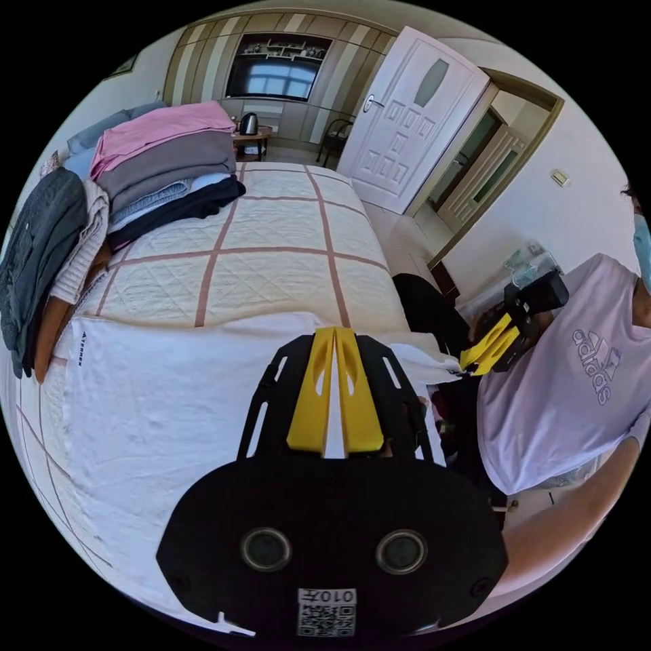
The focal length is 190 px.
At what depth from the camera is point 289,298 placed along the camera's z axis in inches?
10.20

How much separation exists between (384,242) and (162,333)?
1.930 metres

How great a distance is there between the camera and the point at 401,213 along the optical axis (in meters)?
2.142

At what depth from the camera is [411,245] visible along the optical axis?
1.873m

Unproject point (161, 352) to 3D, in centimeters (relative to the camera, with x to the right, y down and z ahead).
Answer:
(-20.3, 2.4, 17.8)

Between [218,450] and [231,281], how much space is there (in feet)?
0.716

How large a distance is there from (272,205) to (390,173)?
2.091 metres

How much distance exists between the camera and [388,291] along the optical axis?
1.074 feet

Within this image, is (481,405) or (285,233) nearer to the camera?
(285,233)

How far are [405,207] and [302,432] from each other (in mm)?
2781

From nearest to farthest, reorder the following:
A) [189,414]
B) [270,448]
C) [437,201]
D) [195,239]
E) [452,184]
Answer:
[270,448] → [189,414] → [195,239] → [452,184] → [437,201]

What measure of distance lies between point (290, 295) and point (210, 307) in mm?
111

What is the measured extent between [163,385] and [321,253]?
30.8 cm

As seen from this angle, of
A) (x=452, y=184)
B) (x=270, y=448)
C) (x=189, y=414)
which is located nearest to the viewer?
(x=270, y=448)

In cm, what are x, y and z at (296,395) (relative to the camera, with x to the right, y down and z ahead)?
(-1.4, 2.6, 7.8)

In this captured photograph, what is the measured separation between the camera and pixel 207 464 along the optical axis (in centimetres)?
14.4

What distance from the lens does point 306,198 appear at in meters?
0.388

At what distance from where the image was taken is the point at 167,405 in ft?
0.516

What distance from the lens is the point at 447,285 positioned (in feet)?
5.161

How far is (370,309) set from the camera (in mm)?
293

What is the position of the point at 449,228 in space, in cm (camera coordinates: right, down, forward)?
(214.8, -185.9, 268.4)

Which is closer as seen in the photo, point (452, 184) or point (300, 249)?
point (300, 249)

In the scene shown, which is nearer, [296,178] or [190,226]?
[190,226]
